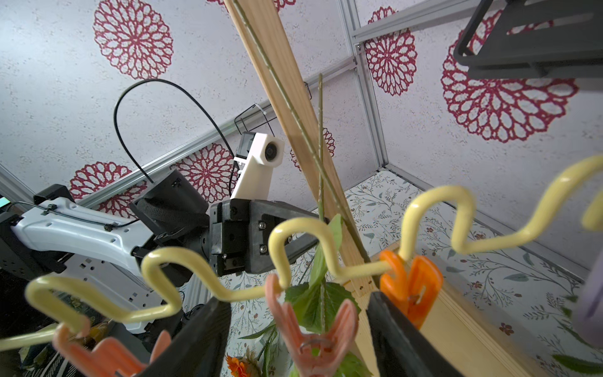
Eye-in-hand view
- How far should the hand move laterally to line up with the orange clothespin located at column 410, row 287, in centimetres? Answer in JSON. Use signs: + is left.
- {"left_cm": -4.7}
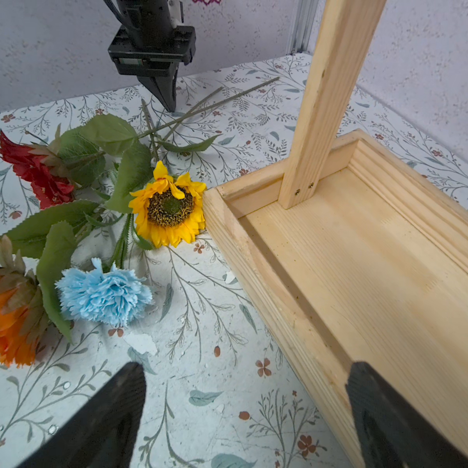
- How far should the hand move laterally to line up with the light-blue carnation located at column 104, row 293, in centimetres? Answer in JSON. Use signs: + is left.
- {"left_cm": 11.1}
